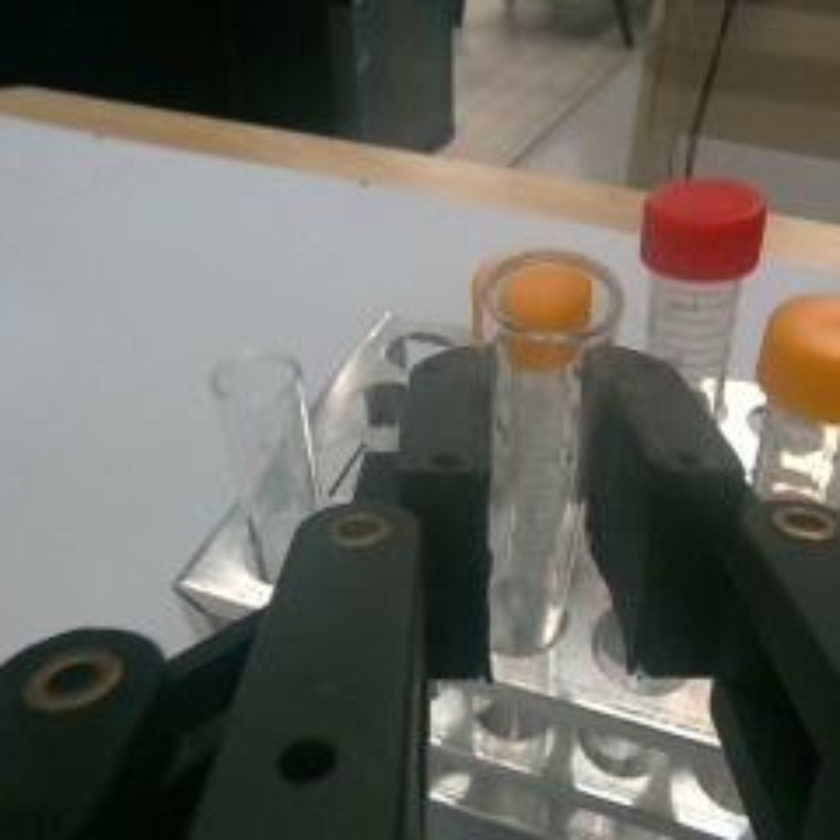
Going from the top of the image toward the bottom, which do you get to later: the orange-capped tube seen at (834, 341) or the red cap seen at (701, 211)?
Answer: The orange-capped tube
With x set to the orange-capped tube seen at (834, 341)'s center column, would img[:, x:] contain the red cap seen at (701, 211)'s center?
Answer: No
Which side of centre would the orange-capped tube seen at (834, 341) appear on in a copy of this photo wrongly mirrored left-to-right once, left or right?
Answer: Left
If we cropped this photo down to only its right half, would the red cap seen at (701, 211) still be in it?
Answer: Yes
